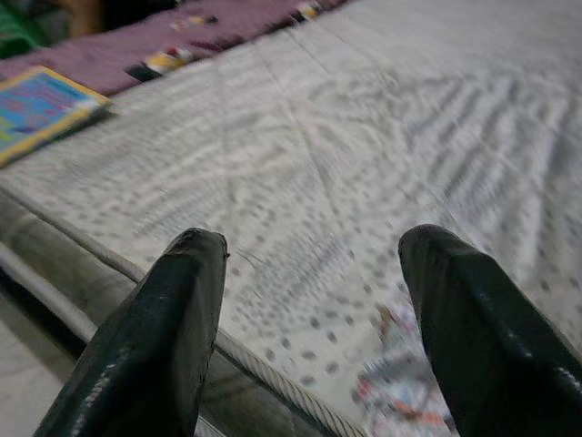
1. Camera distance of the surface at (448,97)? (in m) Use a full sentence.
The surface at (448,97) appears at a camera distance of 0.523 meters.
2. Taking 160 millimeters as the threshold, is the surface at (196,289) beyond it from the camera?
no
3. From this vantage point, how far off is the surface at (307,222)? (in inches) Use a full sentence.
The camera is separated from the surface at (307,222) by 13.1 inches.
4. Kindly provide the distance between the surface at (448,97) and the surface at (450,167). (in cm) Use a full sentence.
A string stretched from the surface at (448,97) to the surface at (450,167) would measure 18.9 centimeters.
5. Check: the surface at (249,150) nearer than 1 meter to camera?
yes
